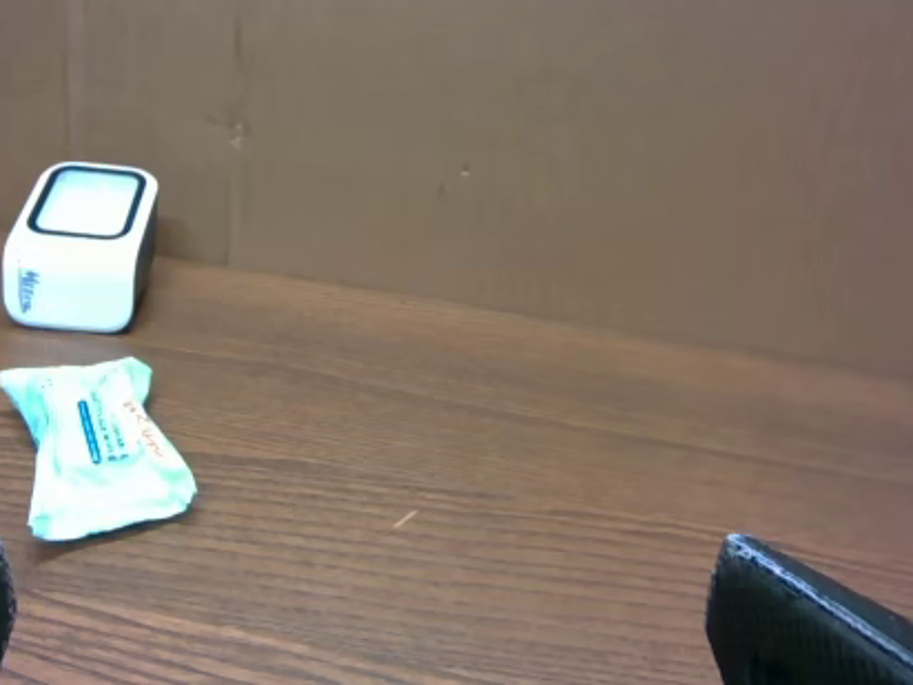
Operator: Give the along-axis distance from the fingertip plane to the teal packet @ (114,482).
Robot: Around 19.8cm forward.
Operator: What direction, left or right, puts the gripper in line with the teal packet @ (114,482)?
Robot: Left, no doubt.
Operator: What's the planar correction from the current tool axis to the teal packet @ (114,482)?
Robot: Shift 11.4cm left and 14.0cm down.
